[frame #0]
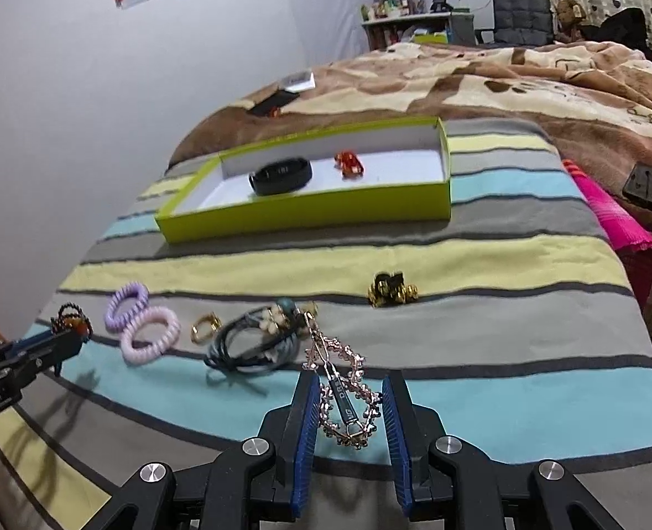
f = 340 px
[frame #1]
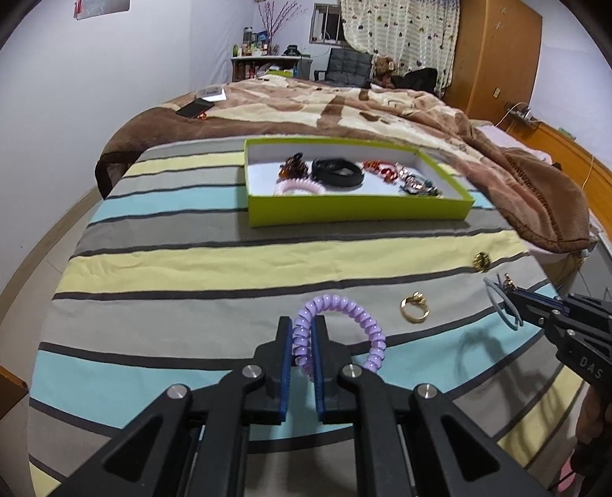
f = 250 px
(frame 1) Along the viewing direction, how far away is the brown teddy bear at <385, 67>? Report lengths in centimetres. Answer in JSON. {"value_cm": 181.7}
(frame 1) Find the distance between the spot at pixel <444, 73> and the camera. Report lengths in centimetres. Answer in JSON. {"value_cm": 169.4}
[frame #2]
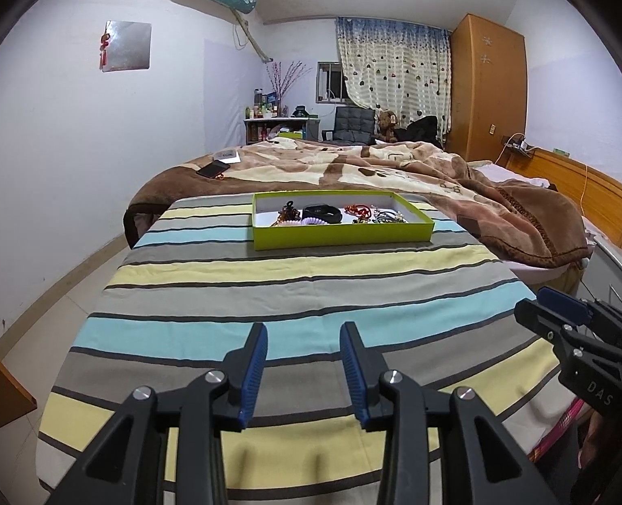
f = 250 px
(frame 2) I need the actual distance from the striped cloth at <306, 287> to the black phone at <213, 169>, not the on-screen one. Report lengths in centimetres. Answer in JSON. {"value_cm": 85.1}
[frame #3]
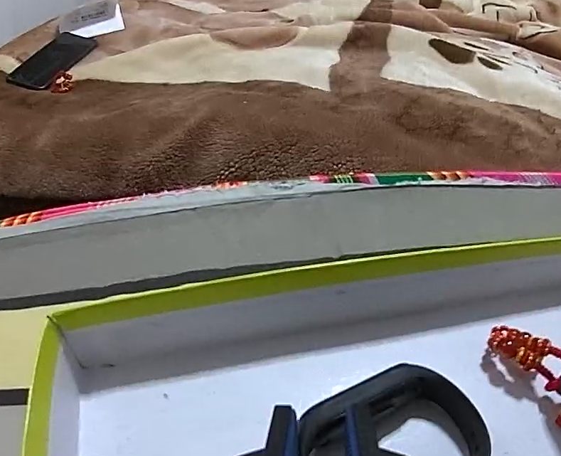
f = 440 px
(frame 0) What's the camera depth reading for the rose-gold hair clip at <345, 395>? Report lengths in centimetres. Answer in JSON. {"value_cm": 12.2}
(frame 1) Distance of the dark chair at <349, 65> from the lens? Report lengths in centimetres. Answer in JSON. {"value_cm": 193.3}
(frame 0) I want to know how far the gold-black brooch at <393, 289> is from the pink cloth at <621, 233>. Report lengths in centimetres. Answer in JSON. {"value_cm": 32.1}
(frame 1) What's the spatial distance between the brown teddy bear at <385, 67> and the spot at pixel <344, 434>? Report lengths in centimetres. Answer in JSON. {"value_cm": 265.9}
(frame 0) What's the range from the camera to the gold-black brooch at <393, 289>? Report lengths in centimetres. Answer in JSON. {"value_cm": 19.0}
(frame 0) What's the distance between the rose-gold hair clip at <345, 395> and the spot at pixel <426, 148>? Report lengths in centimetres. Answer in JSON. {"value_cm": 30.0}
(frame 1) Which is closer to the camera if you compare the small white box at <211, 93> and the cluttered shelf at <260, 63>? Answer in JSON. {"value": "small white box"}
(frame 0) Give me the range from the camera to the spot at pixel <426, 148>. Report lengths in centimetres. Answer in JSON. {"value_cm": 34.3}
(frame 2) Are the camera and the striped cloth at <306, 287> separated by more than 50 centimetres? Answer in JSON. {"value": false}
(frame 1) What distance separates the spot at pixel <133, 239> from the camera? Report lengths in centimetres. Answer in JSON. {"value_cm": 19.1}
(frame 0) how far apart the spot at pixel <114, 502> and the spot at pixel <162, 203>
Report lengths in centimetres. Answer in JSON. {"value_cm": 44.8}
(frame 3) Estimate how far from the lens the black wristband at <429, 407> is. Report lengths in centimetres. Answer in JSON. {"value_cm": 14.0}
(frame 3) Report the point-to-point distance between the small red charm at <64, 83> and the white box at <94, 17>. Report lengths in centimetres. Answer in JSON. {"value_cm": 23.0}
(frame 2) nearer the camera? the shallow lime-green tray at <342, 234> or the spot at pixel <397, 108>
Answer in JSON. {"value": "shallow lime-green tray at <342, 234>"}
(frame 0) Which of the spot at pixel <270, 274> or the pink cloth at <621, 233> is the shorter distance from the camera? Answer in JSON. {"value": "spot at pixel <270, 274>"}
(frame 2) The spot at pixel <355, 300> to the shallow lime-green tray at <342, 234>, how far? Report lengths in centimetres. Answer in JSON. {"value_cm": 11.7}
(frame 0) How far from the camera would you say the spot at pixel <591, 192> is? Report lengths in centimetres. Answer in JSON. {"value_cm": 32.0}
